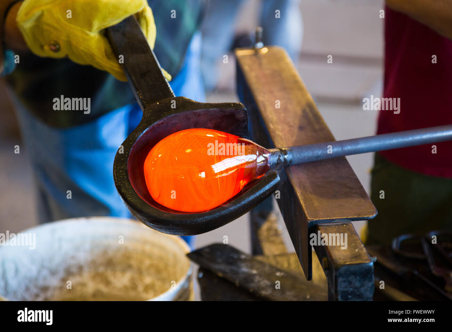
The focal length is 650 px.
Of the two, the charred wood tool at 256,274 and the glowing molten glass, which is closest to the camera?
the glowing molten glass
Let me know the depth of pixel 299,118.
90.6 cm
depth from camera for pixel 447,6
91.2 cm
